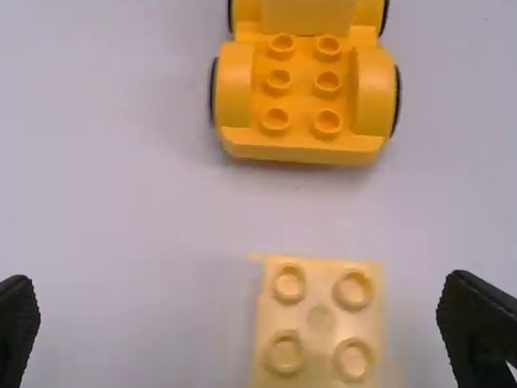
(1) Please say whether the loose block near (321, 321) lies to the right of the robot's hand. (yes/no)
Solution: Yes.
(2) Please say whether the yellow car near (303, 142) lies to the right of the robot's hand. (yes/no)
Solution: Yes.
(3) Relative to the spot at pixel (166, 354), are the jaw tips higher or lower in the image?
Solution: Higher.
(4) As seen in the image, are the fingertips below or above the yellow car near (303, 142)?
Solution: Below.
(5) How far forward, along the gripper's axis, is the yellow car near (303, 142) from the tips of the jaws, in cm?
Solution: 4.8 cm.
